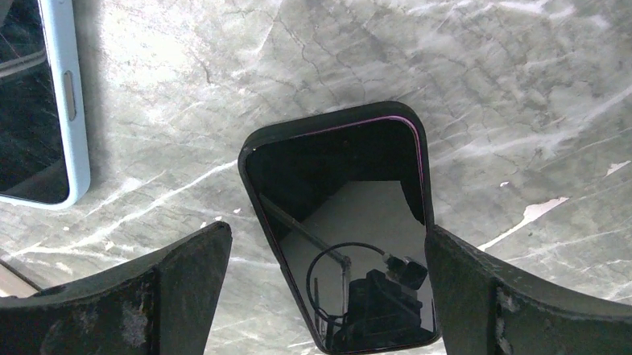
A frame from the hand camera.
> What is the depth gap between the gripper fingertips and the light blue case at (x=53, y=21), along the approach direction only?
About 0.03m.
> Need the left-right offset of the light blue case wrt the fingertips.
0.08m to the left.
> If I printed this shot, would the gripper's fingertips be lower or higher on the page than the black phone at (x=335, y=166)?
Lower.
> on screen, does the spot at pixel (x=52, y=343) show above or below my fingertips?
Below.
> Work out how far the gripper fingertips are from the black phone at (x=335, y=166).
About 0.03m.
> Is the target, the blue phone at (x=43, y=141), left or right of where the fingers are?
Left.
